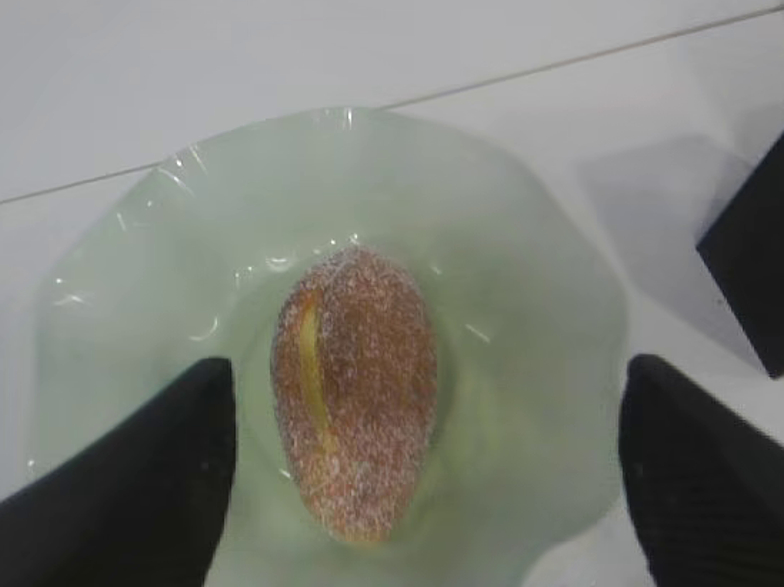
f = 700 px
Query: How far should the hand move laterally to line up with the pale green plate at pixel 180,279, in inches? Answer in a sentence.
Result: I need to move sideways to line up with the pale green plate at pixel 180,279, and the move is 4.0 inches left.
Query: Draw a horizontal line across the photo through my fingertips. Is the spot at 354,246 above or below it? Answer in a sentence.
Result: The spot at 354,246 appears above the fingertips in the photo.
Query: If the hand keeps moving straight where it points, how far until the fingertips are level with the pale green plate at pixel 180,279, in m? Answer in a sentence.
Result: The fingertips would come level with the pale green plate at pixel 180,279 after a forward move of 0.165 metres.
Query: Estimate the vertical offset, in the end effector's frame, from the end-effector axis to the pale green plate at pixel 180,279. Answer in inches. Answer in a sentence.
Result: The TCP, moving up or down in the gripper frame to center on the pale green plate at pixel 180,279, needs to go 2.2 inches down.
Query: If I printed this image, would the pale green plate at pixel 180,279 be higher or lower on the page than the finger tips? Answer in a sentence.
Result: In the image, the pale green plate at pixel 180,279 appears higher than the finger tips.
